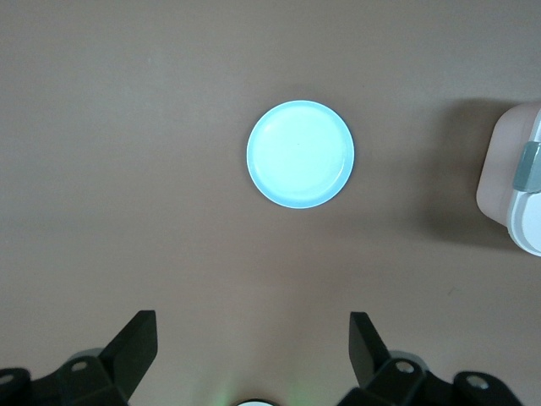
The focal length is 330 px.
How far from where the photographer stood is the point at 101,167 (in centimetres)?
60.5

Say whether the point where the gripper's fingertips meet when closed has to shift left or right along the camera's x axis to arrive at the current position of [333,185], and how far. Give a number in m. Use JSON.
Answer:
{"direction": "right", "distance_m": 0.117}

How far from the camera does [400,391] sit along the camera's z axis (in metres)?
0.09

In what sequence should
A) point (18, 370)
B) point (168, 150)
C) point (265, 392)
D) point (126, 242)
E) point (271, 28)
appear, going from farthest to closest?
point (265, 392) → point (126, 242) → point (168, 150) → point (271, 28) → point (18, 370)

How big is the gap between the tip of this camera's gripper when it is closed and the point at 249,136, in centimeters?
45.7

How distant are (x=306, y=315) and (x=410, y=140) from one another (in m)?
0.38

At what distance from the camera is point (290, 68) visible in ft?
1.81

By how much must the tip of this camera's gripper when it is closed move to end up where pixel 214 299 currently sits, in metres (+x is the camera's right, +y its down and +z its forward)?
(-0.107, 0.124, 0.490)

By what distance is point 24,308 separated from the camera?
680mm

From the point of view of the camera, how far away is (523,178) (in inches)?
16.79

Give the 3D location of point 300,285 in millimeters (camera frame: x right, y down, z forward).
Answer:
(53, 154, 639)

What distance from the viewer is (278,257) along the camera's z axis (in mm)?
628

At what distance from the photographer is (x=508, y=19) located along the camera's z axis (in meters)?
0.52

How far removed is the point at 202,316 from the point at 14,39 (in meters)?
0.60

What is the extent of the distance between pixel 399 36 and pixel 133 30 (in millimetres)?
443

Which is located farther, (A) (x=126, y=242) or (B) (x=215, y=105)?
(A) (x=126, y=242)

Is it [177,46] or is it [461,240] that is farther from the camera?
[461,240]

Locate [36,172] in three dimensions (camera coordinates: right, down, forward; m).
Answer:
(-0.447, -0.065, 0.613)

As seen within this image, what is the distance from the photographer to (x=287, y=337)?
665mm

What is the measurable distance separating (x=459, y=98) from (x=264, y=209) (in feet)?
1.26

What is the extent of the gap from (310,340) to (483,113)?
0.53 meters

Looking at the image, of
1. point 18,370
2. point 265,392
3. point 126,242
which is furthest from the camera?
point 265,392

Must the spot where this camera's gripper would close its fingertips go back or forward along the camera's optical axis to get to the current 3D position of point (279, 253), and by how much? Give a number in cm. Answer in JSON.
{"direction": "forward", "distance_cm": 46.2}

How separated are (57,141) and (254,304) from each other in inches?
18.88

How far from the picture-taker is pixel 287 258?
0.63 m

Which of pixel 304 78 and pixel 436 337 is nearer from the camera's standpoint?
pixel 304 78

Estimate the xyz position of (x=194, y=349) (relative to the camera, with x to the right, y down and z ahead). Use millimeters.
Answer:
(-164, 300, 683)
